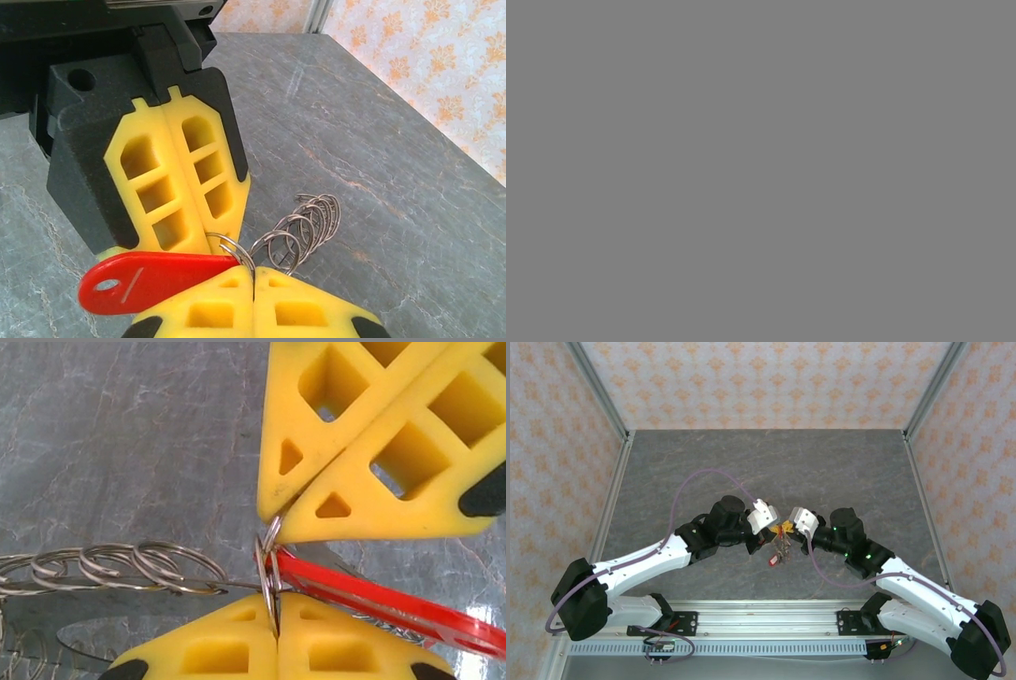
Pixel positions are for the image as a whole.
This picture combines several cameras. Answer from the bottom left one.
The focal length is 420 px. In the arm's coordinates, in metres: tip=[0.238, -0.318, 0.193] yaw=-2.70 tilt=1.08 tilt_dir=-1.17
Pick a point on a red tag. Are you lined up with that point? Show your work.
Red tag: at (396, 605)
Where the gripper would land if it went straight down: (278, 614)
Gap right in the picture ≈ 0.020 m
Gap up in the picture ≈ -0.005 m (as if seen from straight overhead; perspective puts the point's pixel above the landing spot)
Picture right, in the arm's axes = (cos(yaw), sin(yaw)) = (cos(-2.70), sin(-2.70)) = (-0.904, -0.427)
Picture up, in the arm's axes = (-sin(yaw), cos(yaw)) = (0.427, -0.904)
Move = gap right * picture right + gap up * picture up = 0.020 * (-0.904, -0.427) + (-0.005) * (0.427, -0.904) = (-0.020, -0.004) m
Target = tip + move = (0.238, -0.318) + (-0.020, -0.004) = (0.218, -0.322) m
Length of the move = sqrt((-0.020)^2 + (-0.004)^2) = 0.02040 m
Lined up (within 0.02 m)? 0.02040 >= 0.02, so no
